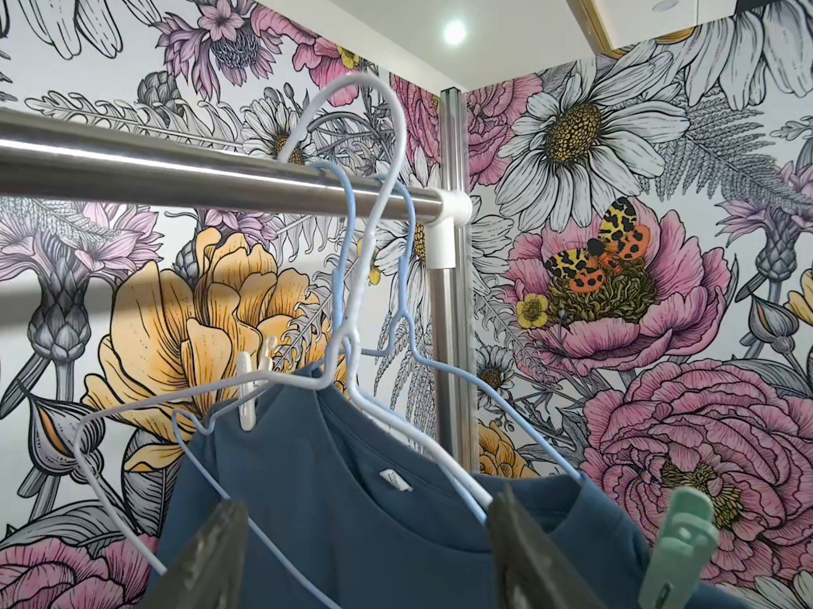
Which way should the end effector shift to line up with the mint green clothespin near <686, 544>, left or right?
right

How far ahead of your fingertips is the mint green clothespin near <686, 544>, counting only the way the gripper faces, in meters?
0.031

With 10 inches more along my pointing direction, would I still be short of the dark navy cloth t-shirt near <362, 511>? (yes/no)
no

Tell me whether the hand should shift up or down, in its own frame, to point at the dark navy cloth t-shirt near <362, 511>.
down

